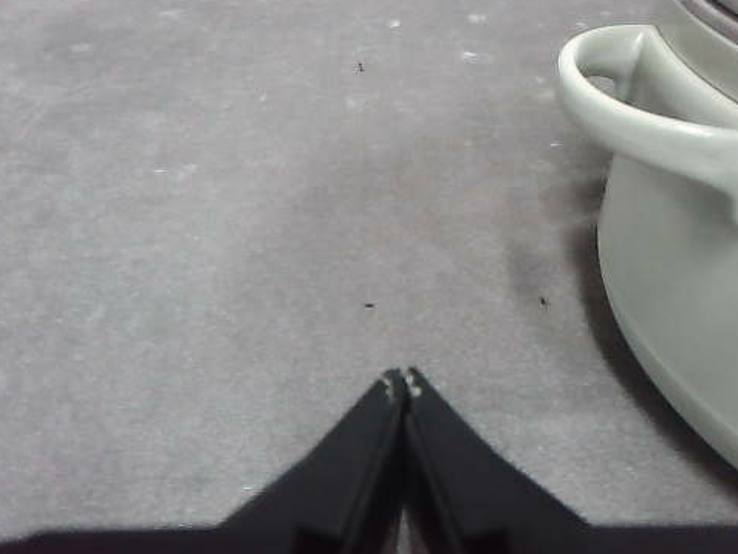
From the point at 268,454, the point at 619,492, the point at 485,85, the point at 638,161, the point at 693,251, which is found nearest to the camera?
the point at 638,161

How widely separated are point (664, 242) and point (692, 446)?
7.6 centimetres

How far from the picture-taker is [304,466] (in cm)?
9.4

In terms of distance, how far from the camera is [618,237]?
0.245 meters

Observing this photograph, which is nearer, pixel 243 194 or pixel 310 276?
pixel 310 276

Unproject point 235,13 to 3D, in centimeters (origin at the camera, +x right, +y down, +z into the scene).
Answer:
(-11.1, -22.1, 58.7)

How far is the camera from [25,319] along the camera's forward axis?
1.012 feet

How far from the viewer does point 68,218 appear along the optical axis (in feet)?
1.199

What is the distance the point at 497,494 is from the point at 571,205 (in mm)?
283

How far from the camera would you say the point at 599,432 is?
24.4 centimetres

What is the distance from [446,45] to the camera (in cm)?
51.0

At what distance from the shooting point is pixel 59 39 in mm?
561

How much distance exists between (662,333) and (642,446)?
44 mm

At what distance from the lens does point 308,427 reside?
25.4 cm

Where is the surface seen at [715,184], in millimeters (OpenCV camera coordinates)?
(80, -21, 160)

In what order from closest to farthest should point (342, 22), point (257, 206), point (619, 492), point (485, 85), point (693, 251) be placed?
point (693, 251) → point (619, 492) → point (257, 206) → point (485, 85) → point (342, 22)

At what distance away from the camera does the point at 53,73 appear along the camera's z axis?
50.9cm

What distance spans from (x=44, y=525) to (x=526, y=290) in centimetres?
19.8

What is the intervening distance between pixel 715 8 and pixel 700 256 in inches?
2.58

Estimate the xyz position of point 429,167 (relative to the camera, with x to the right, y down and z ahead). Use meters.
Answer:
(0.033, -0.060, 0.382)

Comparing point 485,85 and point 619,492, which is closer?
point 619,492

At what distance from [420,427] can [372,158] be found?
0.987ft
